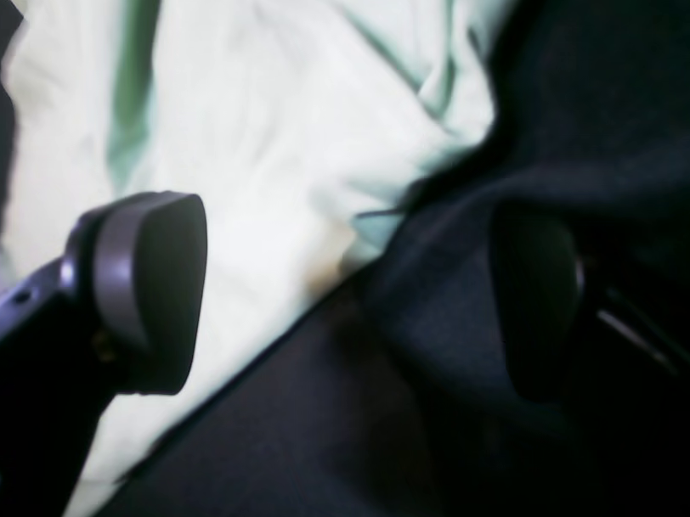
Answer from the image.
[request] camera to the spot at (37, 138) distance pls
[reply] 394 millimeters
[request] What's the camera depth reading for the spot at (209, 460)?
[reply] 242 millimeters
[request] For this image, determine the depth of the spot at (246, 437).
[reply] 219 millimeters
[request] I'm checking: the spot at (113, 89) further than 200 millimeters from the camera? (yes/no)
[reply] yes
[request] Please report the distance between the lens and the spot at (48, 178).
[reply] 390 millimeters
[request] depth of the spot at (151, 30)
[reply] 231 millimeters
